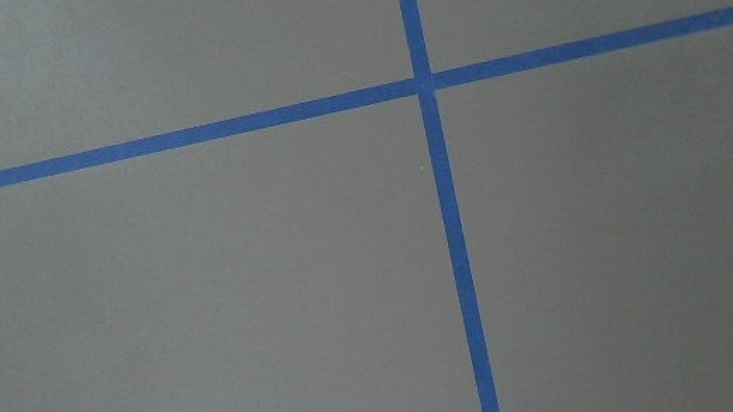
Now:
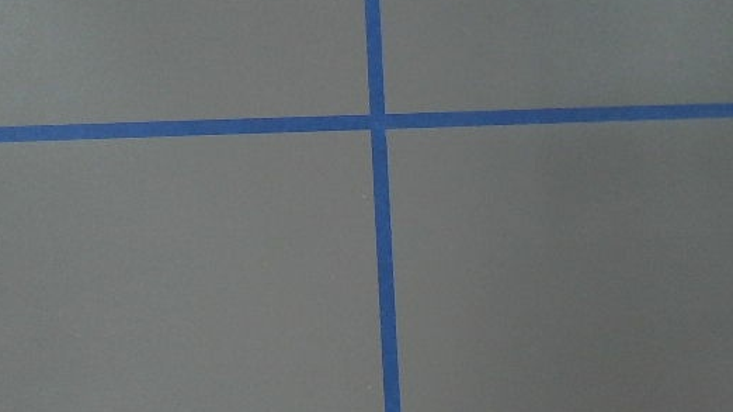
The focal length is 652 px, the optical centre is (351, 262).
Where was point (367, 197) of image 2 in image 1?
[425, 168]
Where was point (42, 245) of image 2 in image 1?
[105, 272]
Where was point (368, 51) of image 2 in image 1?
[402, 8]
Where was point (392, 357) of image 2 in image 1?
[478, 336]
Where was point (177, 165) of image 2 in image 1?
[222, 168]
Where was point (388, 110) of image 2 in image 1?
[433, 69]
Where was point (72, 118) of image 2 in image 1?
[111, 139]
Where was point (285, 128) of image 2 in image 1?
[327, 109]
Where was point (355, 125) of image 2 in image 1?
[401, 92]
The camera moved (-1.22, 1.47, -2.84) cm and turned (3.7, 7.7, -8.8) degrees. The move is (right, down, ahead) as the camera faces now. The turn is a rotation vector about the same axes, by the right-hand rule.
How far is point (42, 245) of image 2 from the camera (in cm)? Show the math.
In image 1: (105, 272)
Lens distortion: small
Without the rotation = (105, 272) rotated by (-3.7, -7.7, 8.8) degrees = (-3, 269)
Shift in x = -3 − 42 = -45 px
Pixels from centre = -3 − 351 = -354 px
Depth = (focal length × move right − pixels from centre × move ahead) ÷ shift = (652 × (-1.22) − (-354) × (-2.84)) ÷ (-45) = (-795.44 − 1005.36) ÷ (-45) = -1800.8 ÷ (-45) = 40.0 cm
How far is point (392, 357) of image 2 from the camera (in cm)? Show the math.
In image 1: (478, 336)
Lens distortion: small
Without the rotation = (478, 336) rotated by (-3.7, -7.7, 8.8) degrees = (374, 389)
Shift in y = 389 − 357 = 32 px
Pixels from centre = 389 − 262 = 127 px
Depth = (focal length × move down − pixels from centre × move ahead) ÷ shift = (652 × 1.47 − 127 × (-2.84)) ÷ 32 = (958.44 − (-360.68)) ÷ 32 = 1319.12 ÷ 32 = 41.2 cm
